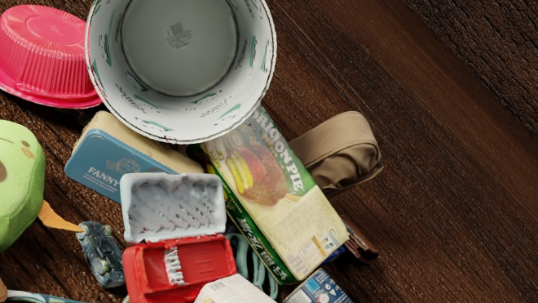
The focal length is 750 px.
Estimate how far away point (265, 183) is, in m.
1.009
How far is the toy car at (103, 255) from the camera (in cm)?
87.5
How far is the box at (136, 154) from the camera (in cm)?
97.2
